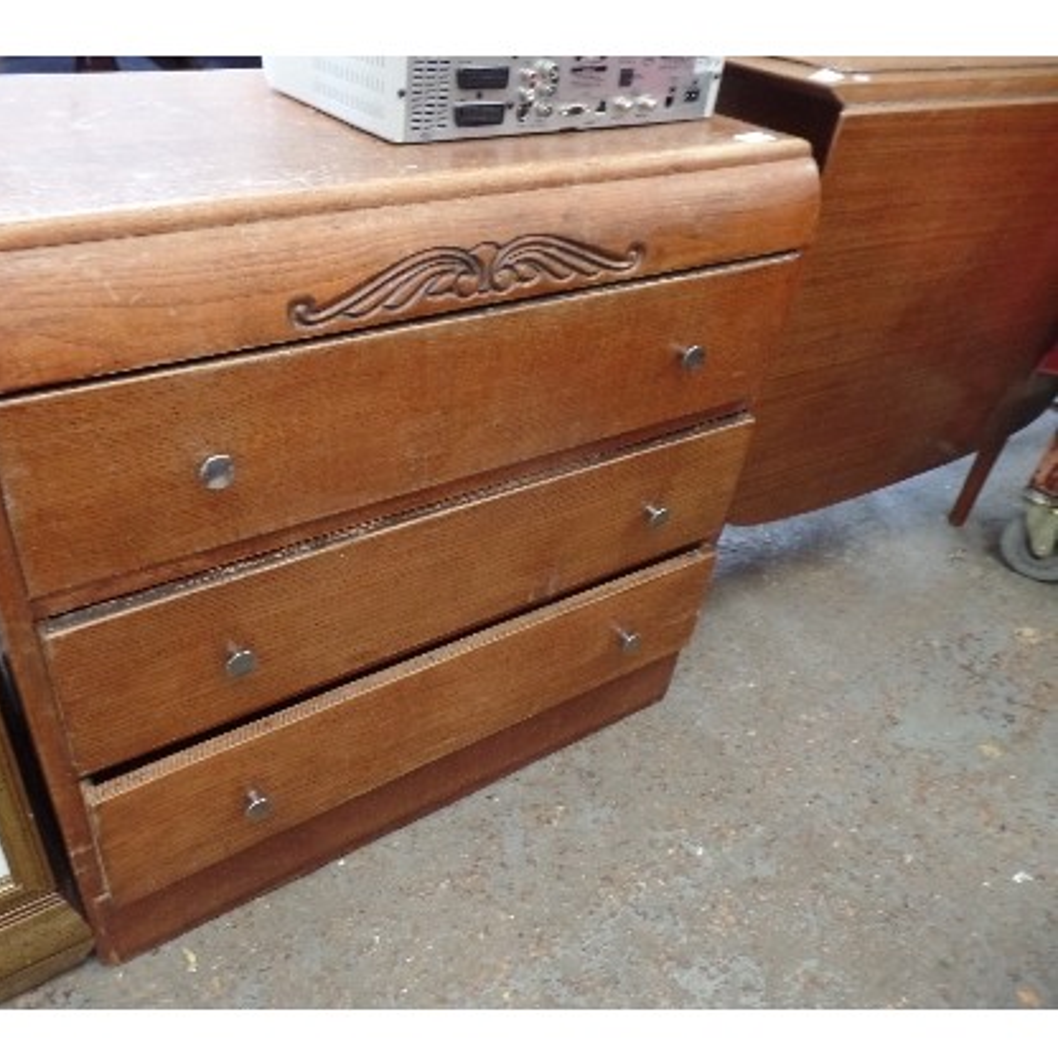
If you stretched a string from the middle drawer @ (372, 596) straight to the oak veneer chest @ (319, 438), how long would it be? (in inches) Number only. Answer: 7.5
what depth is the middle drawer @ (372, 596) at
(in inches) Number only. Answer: 45.4
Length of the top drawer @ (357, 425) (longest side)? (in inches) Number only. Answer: 25.0
